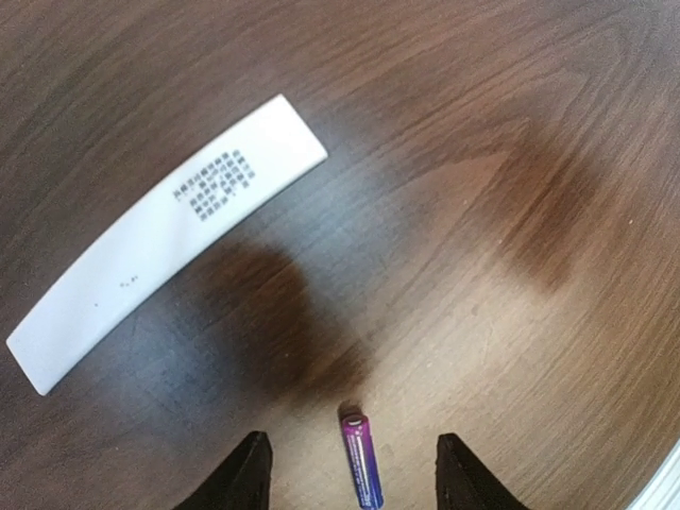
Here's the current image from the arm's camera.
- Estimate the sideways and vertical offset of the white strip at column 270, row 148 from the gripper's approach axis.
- 3 centimeters left, 8 centimeters up.
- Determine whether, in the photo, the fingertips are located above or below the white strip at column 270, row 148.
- Below.
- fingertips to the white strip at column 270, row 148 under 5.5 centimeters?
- Nope.
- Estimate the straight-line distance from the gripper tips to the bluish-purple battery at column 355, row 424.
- Approximately 3 centimeters.
